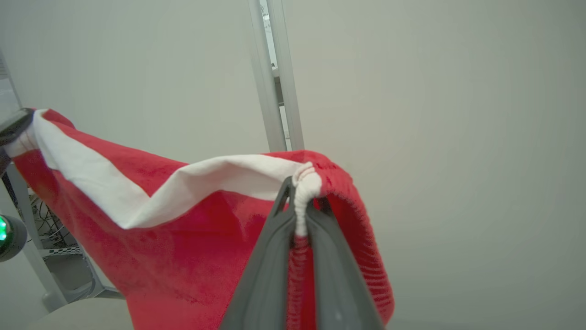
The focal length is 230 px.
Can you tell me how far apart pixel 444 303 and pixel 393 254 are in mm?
161

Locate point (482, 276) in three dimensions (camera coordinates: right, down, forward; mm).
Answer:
(394, 229, 441)

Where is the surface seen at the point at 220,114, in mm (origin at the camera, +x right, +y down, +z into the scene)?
(-162, -115, 525)

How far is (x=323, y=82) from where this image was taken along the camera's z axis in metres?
0.437

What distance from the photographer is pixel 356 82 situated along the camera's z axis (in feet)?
1.377

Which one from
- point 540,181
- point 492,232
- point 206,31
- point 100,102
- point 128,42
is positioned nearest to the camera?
point 540,181

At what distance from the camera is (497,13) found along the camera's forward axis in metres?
0.327

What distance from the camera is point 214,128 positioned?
0.542 metres

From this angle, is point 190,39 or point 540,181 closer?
point 540,181

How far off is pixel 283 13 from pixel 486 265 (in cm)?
63.6

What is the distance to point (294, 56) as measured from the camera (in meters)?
0.440

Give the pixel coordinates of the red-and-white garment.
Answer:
[182, 220]

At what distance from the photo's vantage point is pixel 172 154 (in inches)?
23.63

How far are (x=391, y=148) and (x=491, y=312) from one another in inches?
16.65

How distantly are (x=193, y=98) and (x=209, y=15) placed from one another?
182 millimetres

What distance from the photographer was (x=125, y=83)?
583 millimetres

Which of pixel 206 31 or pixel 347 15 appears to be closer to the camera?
pixel 347 15

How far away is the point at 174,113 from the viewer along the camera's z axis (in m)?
0.563

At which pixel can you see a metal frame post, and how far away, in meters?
(266, 91), 0.479 meters

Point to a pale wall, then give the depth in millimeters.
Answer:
[458, 137], 391 millimeters
